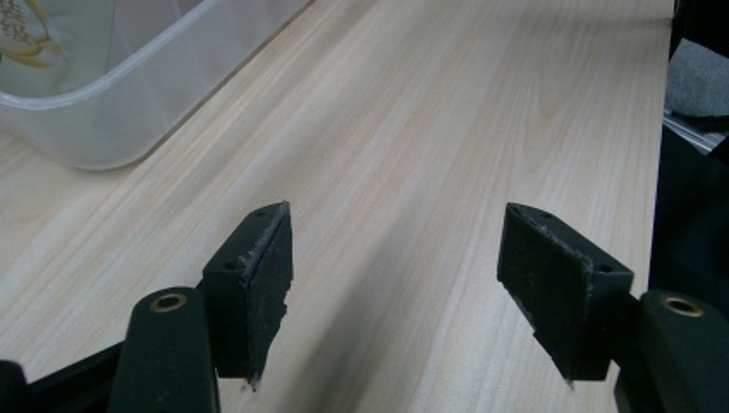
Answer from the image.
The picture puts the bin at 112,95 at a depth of 0.123 meters.
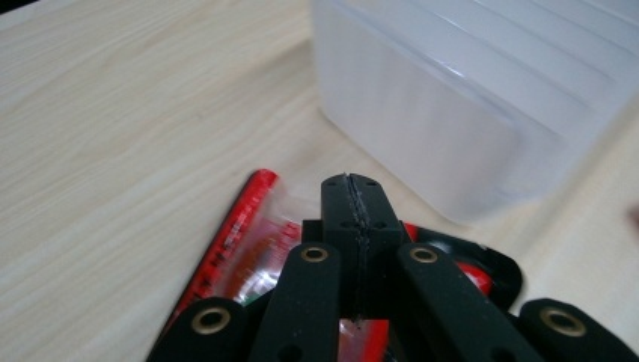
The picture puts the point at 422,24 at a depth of 0.211 meters.
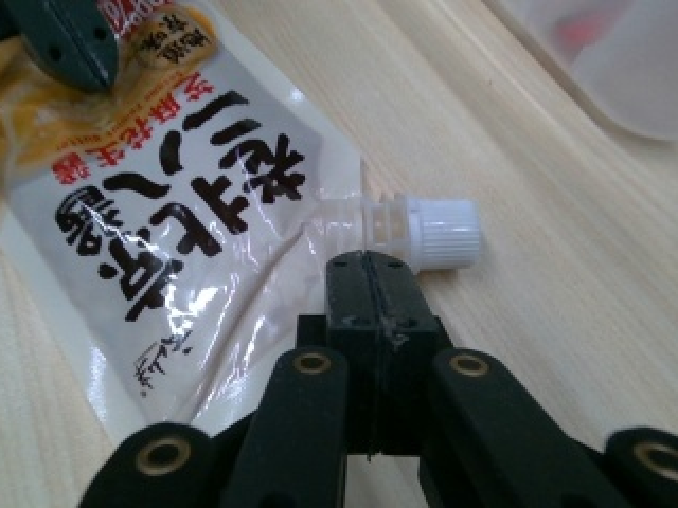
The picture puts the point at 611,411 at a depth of 0.111 meters.
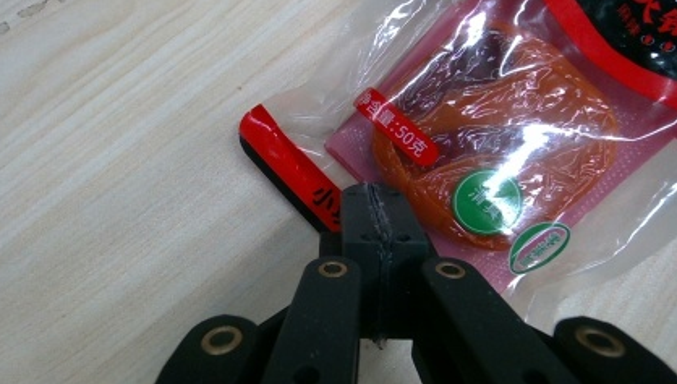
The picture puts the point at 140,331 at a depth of 0.107 meters.
